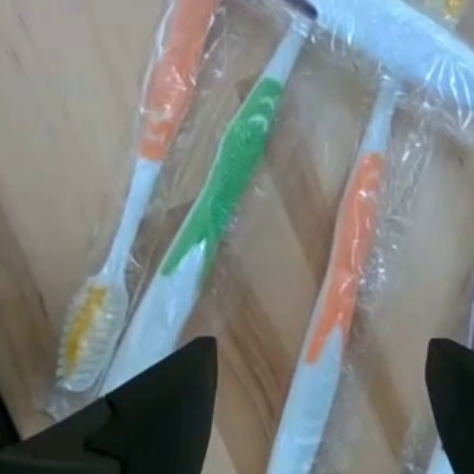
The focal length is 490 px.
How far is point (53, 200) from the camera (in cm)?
14.0
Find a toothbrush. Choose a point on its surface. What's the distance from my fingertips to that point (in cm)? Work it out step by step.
Where the fingertips would meet: pixel (324, 357), depth ≈ 10.9 cm
Toothbrush: pixel (322, 355), depth ≈ 13.9 cm
Forward = object depth - fingertip depth = 13.9 - 10.9 = 3.0 cm
Right of the fingertips ≈ 0.2 cm
Down from the fingertips ≈ 0.5 cm
Distance = √(forward² + right² + down²) = √(3.0² + 0.2² + 0.5²) = 3.0 cm
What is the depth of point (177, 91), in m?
0.137
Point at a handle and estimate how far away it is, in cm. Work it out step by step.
Location: (171, 88)
Edge pixels: (151, 71), (195, 83)
Apparent size = √((195 - 151)² + (83 - 71)²) = 46 px
Physical size ≈ 1.2 cm
Distance = focal length × physical size / apparent size = 490 × 1.2 / 46 = 12.8 cm
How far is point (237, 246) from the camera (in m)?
0.141
